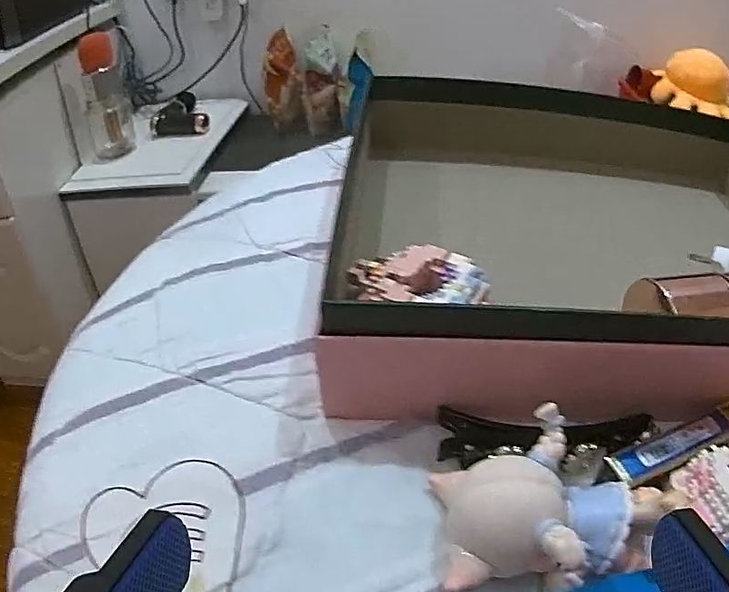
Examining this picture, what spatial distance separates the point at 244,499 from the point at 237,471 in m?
0.013

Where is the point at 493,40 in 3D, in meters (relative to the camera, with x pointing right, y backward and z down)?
(0.262, -1.092, -0.557)

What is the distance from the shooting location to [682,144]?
0.358 metres

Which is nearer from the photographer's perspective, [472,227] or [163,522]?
[163,522]

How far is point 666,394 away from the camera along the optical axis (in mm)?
201

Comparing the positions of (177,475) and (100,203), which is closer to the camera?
(177,475)

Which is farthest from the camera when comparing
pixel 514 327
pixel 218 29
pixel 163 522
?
pixel 218 29

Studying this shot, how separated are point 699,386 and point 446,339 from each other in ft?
0.363

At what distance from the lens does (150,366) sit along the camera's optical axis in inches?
9.47

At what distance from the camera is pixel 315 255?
0.302m

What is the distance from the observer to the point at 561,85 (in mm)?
1057

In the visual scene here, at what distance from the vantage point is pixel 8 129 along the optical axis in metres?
0.804

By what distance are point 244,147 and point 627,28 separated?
85.5 centimetres

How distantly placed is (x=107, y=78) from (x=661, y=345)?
1.071 metres

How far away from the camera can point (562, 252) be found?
11.76 inches

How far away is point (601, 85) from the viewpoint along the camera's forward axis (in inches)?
43.74

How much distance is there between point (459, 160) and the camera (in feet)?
1.242

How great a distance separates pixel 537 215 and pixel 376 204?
9.8cm

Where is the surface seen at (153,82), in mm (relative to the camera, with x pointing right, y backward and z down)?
(-514, -1217, -521)

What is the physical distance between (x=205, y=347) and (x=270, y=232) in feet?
0.306

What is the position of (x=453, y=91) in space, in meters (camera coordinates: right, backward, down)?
(0.058, -0.362, -0.141)

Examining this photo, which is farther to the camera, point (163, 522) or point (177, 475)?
point (177, 475)

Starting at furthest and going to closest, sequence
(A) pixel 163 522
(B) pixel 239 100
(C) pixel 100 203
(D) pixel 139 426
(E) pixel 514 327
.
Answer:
(B) pixel 239 100, (C) pixel 100 203, (D) pixel 139 426, (E) pixel 514 327, (A) pixel 163 522
